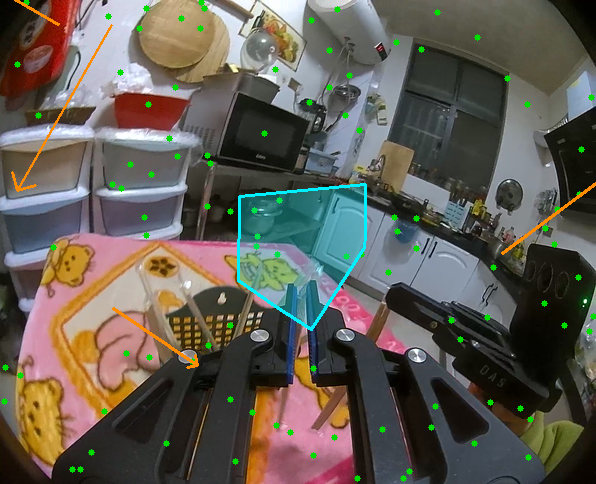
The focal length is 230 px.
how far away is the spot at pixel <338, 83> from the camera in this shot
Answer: Approximately 68.5 inches.
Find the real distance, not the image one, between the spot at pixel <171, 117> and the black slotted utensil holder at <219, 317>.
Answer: Approximately 26.2 inches.
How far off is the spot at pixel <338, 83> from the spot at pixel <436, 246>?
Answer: Approximately 63.9 inches.
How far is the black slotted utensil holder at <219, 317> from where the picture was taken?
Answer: Approximately 11.0 inches.
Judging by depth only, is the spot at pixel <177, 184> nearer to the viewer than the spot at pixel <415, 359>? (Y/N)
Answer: N.
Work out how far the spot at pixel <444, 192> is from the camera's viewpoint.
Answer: Approximately 70.7 inches.
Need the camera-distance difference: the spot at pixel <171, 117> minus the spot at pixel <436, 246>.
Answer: Approximately -33.0 inches.
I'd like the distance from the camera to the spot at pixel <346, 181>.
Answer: Approximately 83.8 inches.
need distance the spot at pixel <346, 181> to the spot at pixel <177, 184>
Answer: Approximately 67.6 inches.
